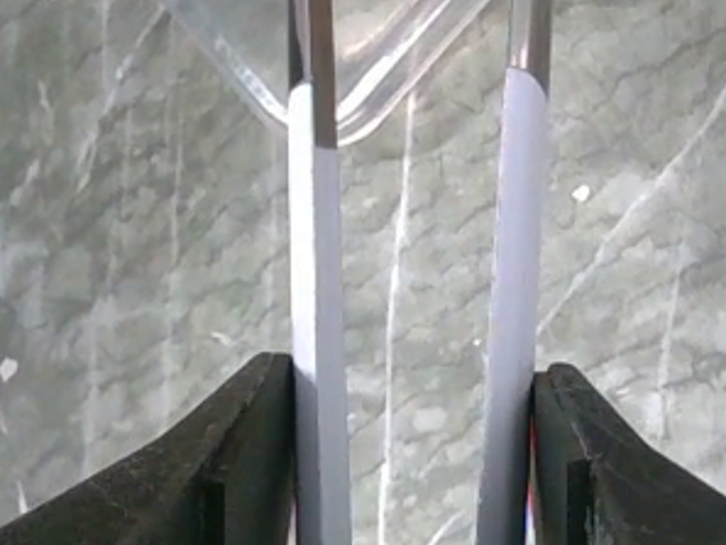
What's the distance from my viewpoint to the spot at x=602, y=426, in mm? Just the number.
114

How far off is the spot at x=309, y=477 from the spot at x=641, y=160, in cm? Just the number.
14.7

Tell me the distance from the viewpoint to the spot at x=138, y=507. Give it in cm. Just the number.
9.5

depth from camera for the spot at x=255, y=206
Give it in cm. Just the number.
30.7

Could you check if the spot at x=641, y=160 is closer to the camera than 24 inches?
Yes

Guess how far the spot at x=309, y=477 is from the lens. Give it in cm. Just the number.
13.8

